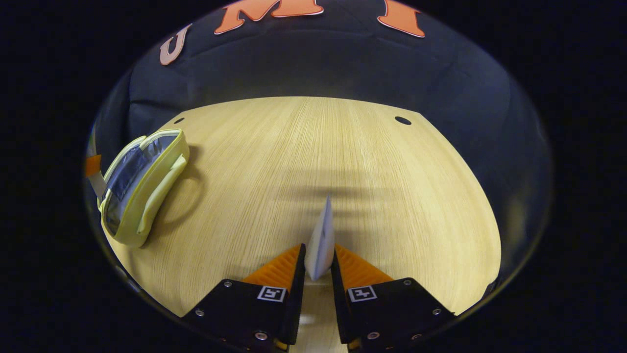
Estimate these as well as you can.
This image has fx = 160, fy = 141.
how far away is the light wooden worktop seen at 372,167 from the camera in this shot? About 261 millimeters
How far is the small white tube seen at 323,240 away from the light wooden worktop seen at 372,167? About 192 millimeters
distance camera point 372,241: About 172 millimeters
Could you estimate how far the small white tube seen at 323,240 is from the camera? About 114 millimeters
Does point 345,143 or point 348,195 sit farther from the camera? Point 345,143
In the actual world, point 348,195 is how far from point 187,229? About 248 millimeters
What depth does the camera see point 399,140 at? About 327 millimeters
